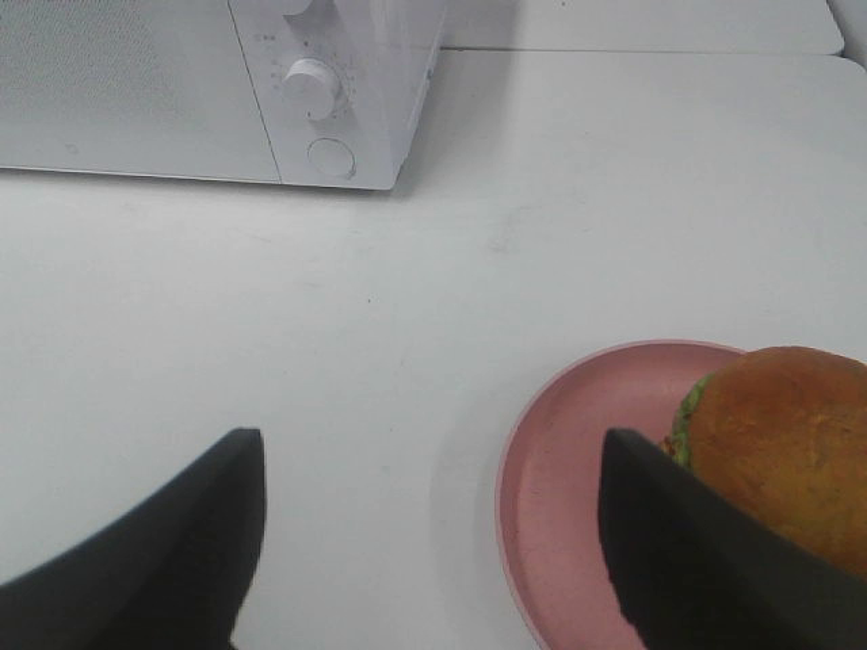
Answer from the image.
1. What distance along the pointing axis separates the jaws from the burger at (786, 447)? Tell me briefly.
13.4 centimeters more.
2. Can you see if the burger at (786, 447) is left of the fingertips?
no
